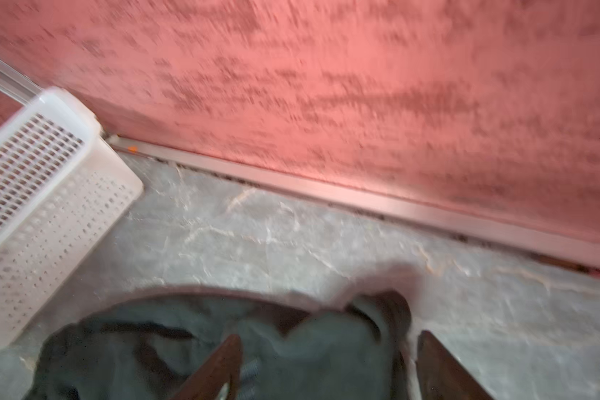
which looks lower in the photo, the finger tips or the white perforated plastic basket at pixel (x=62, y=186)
the finger tips
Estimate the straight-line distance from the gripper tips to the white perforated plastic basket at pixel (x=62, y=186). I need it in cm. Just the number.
38
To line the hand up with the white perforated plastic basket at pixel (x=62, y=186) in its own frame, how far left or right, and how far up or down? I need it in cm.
left 32 and down 2
